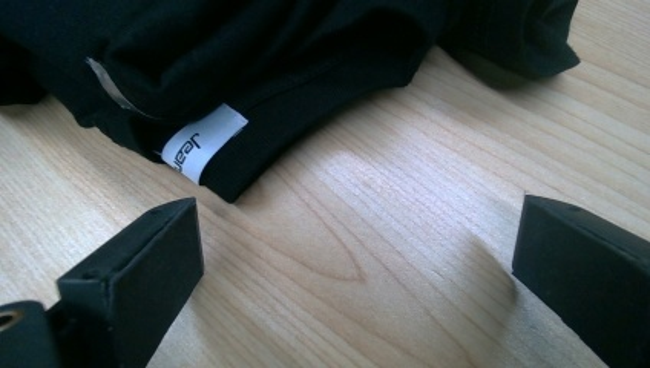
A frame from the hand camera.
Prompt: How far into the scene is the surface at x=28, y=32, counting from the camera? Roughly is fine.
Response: Looks like 90 mm.

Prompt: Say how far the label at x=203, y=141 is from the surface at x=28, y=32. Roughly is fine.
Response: Roughly 53 mm.

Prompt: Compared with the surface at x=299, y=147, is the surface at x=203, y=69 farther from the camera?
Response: no

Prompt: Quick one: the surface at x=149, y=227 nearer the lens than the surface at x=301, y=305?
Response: yes

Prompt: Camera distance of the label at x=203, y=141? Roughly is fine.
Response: It's roughly 98 mm from the lens.

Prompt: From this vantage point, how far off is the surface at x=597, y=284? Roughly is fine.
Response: That's 63 mm.

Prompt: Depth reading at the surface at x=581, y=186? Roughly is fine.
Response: About 112 mm.

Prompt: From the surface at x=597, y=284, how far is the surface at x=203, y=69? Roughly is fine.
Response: approx 99 mm

